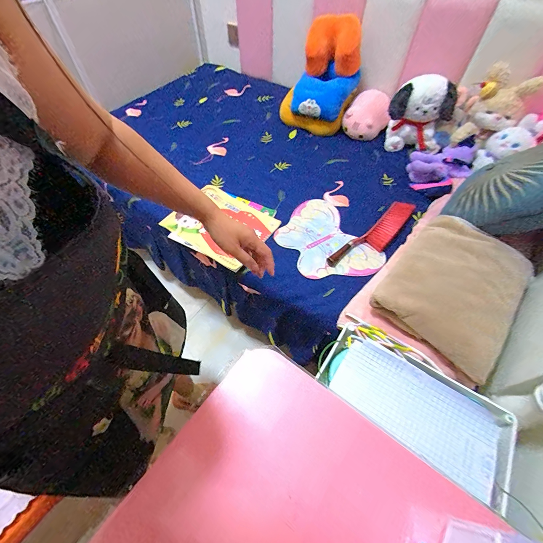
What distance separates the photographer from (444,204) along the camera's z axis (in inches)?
36.49

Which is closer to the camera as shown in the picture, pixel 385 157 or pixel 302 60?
pixel 385 157

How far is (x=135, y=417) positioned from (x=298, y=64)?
170.6 centimetres

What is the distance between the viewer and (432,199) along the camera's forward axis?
104.5 cm

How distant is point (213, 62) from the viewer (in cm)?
191.1

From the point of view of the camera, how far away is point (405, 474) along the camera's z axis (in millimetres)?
381

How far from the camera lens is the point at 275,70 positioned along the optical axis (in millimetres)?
1612

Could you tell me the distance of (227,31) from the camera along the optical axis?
1.812 m

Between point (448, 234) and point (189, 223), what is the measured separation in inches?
32.96

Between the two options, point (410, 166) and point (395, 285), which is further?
point (410, 166)

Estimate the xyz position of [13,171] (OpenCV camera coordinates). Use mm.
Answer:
(-173, -67, 186)

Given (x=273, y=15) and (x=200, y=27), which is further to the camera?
(x=200, y=27)

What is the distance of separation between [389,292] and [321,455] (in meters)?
0.407

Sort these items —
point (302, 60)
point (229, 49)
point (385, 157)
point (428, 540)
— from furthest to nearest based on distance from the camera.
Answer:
point (229, 49) → point (302, 60) → point (385, 157) → point (428, 540)

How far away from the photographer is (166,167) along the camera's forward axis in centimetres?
43.5

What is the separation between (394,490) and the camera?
0.381 metres

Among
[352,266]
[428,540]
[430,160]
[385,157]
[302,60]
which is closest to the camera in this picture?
[428,540]

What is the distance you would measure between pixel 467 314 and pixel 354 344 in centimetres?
27.5

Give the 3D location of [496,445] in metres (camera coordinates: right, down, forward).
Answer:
(0.405, 0.313, 0.497)

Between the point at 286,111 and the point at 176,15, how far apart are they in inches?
45.67

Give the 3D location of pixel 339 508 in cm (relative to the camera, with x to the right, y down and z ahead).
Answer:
(9.7, 33.7, 39.2)

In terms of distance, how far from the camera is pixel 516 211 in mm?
669

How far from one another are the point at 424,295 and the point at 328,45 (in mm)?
1281
